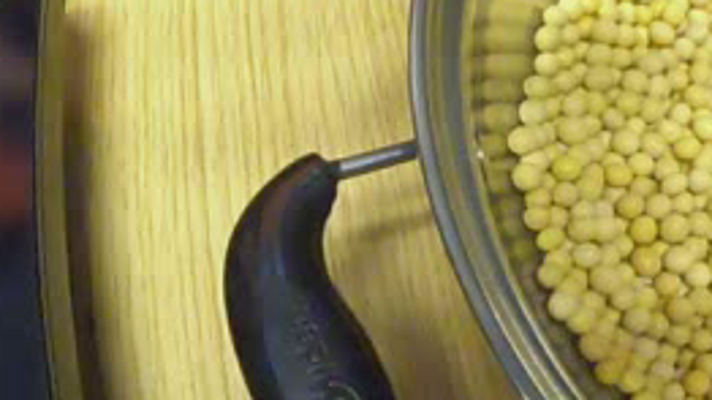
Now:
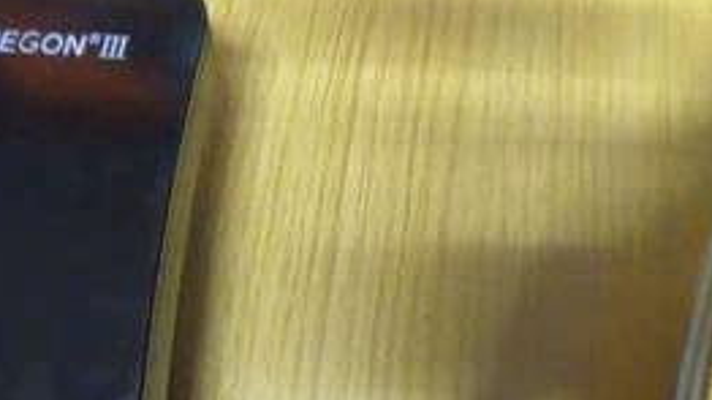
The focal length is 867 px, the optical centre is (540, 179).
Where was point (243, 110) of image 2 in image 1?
[103, 52]
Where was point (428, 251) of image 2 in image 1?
[282, 117]
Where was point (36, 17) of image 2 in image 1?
out of view
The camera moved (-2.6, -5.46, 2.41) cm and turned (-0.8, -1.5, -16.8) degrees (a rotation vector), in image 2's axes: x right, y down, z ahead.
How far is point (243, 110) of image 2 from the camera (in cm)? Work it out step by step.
Same point in image 1: (103, 52)
Lens distortion: too large to triangulate
Estimated depth ≈ 18.7 cm
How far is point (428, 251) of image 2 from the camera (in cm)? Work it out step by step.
Same point in image 1: (282, 117)
Lens distortion: too large to triangulate
Estimated depth ≈ 18.5 cm
